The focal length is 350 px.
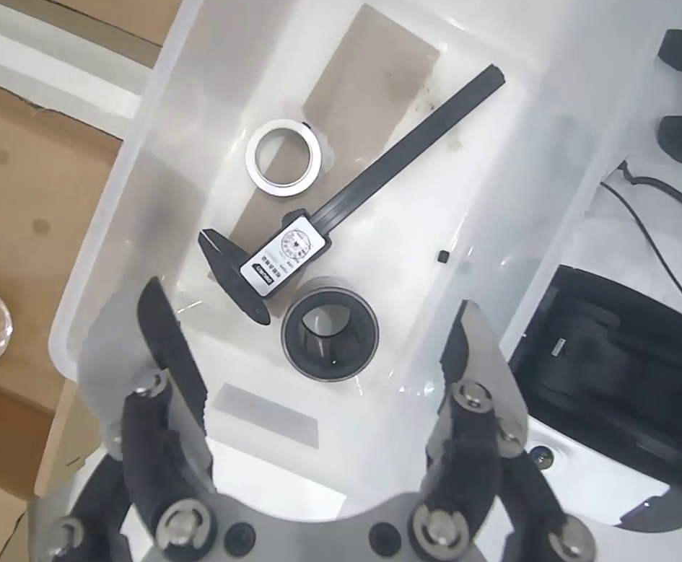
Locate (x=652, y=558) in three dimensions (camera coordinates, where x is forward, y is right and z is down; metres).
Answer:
(1.003, 0.983, 0.862)

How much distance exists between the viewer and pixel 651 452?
68.1 centimetres

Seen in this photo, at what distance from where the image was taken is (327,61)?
0.23m

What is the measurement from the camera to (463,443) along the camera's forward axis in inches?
3.14

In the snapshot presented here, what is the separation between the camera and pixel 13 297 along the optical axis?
0.22 metres

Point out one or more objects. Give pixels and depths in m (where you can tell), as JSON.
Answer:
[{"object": "black sleeve", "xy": [329, 335], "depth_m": 0.227}, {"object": "clear tub", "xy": [98, 224]}, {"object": "silver ring", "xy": [283, 157]}, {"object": "dial caliper", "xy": [363, 188], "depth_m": 0.231}]

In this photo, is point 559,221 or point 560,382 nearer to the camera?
point 559,221

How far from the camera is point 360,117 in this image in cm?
23.9

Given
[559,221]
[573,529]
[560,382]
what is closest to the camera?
[573,529]

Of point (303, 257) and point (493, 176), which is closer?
point (303, 257)

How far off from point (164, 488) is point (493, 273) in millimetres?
191

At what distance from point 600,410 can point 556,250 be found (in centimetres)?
74.5

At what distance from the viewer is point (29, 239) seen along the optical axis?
0.22 metres

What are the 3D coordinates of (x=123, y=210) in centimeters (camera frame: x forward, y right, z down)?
(14.6, -9.7, -3.2)

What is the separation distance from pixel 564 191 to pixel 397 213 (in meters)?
0.10

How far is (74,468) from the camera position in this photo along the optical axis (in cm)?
20.6

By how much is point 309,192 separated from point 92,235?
13.8cm

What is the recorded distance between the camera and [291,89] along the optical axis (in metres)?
0.23
